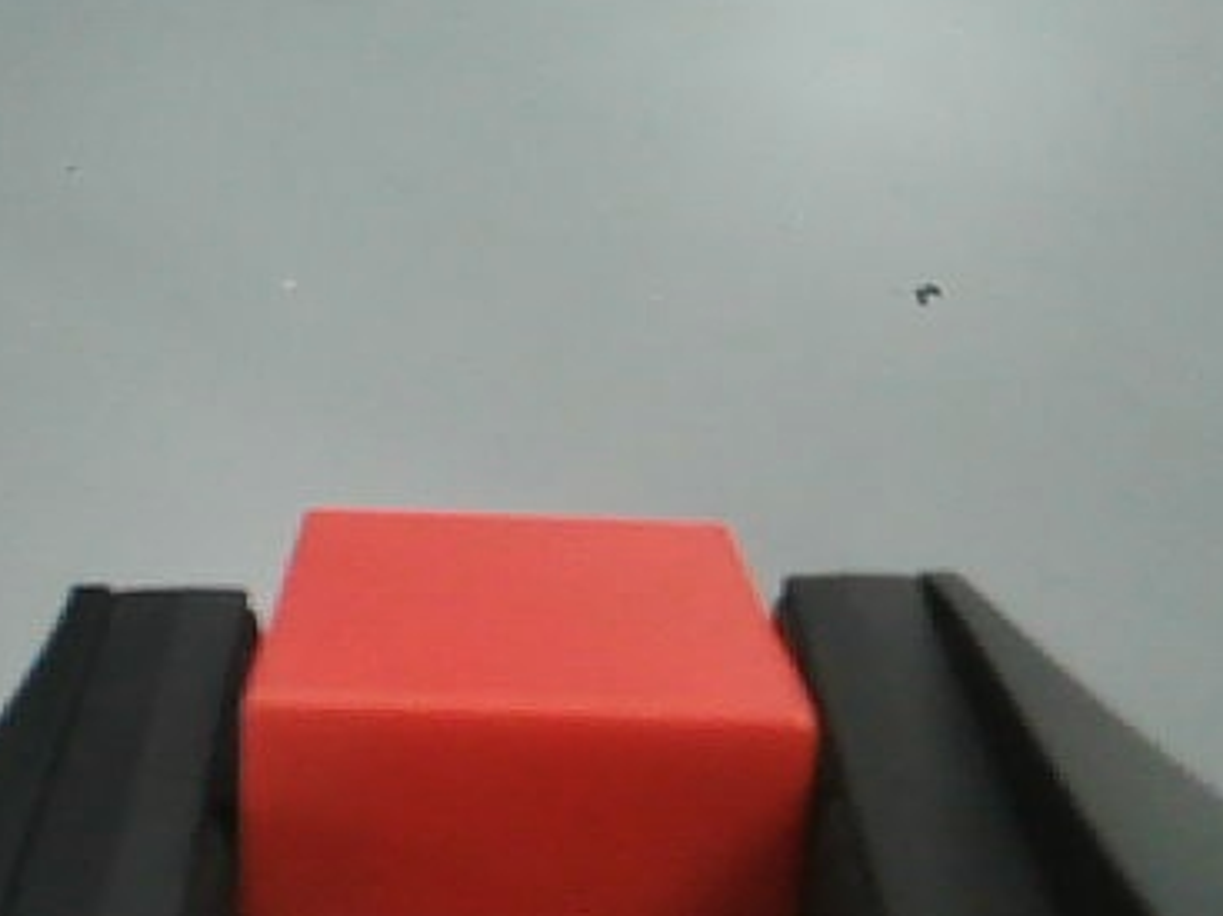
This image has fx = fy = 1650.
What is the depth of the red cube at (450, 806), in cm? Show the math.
Physical span ~ 3.2 cm
Opposite edges: (241, 806), (804, 806)
Span in pixels = 804 - 241 = 563 px
Distance from the camera = focal length * physical span / span in pixels = 1650 * 3.2 / 563 = 9.4 cm
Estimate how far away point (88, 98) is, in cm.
145.9
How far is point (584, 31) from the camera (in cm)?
152.6
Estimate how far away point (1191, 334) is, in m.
1.359
